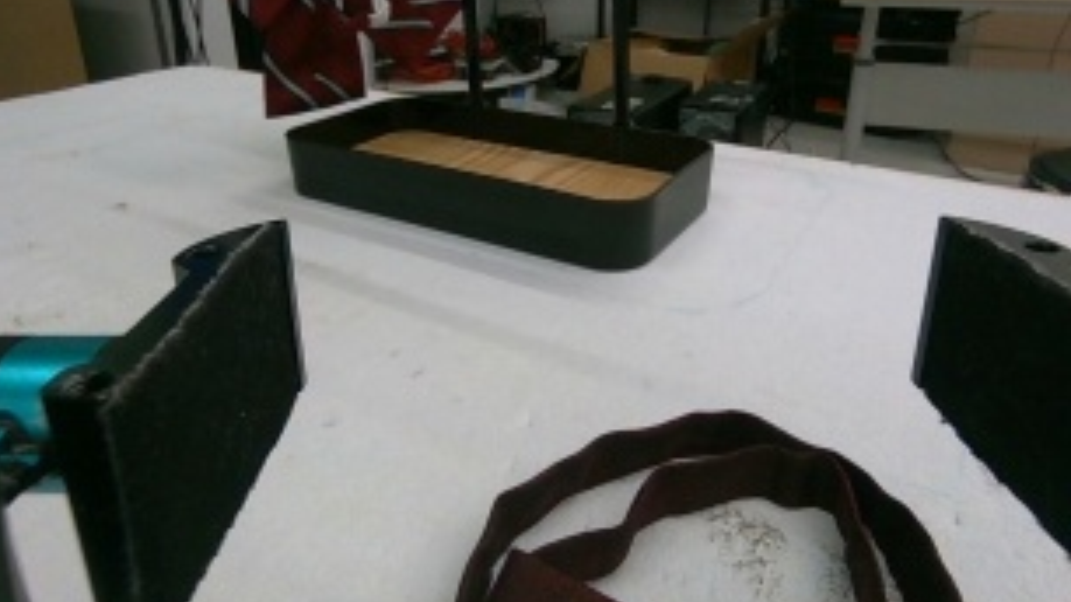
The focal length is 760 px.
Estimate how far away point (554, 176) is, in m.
0.376
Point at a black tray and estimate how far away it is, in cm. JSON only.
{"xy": [603, 232], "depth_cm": 29.5}
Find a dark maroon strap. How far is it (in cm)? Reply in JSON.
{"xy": [736, 460], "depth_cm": 18.1}
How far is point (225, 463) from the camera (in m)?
0.078
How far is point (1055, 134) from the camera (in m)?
1.665
